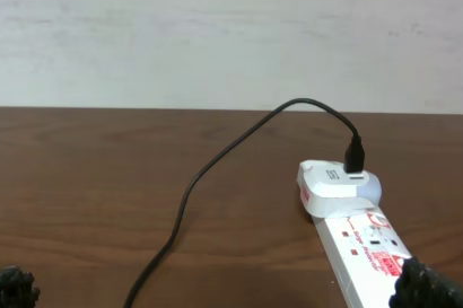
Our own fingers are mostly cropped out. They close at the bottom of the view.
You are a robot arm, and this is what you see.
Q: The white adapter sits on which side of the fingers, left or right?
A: For the white adapter, it's right.
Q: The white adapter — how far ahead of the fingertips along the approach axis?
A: 16.6 centimeters ahead.
